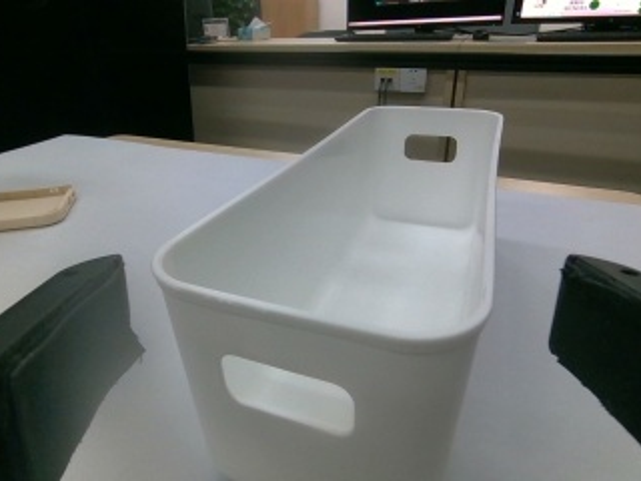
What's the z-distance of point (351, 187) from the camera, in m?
Approx. 0.319 meters.
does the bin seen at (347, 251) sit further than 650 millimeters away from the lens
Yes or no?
No.
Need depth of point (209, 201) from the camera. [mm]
Approx. 421 millimeters.
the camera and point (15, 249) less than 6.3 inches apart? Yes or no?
No.
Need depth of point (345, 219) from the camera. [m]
Approx. 0.318 meters.
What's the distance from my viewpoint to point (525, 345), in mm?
Approx. 244 millimeters.
